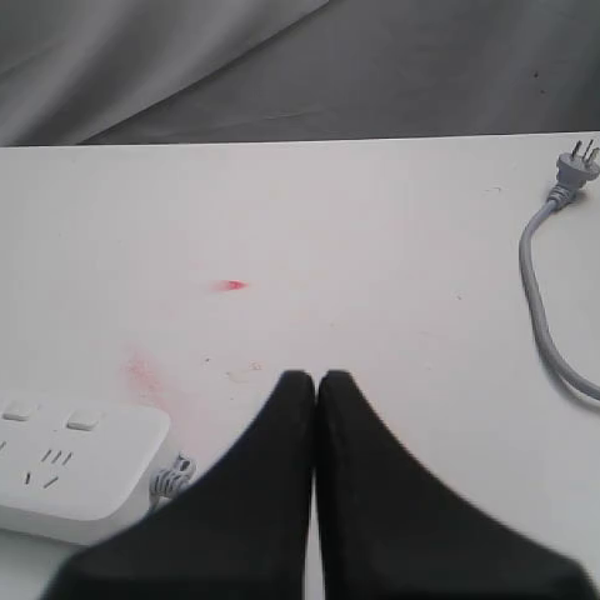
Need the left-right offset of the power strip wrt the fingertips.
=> Best guess: 143 mm to the left.
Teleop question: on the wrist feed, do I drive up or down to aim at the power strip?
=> Looks like down.
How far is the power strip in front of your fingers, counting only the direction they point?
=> Estimated 162 mm.
